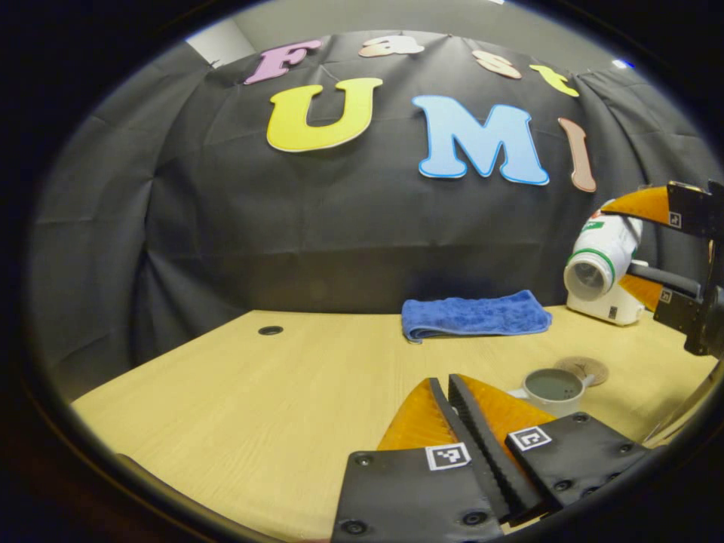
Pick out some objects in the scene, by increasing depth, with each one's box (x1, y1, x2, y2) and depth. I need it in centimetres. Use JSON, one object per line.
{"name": "blue towel", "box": [402, 290, 552, 343], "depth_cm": 47.9}
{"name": "yellow letter U", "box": [267, 78, 383, 152], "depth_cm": 52.2}
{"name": "blue letter M", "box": [413, 96, 549, 185], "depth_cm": 53.1}

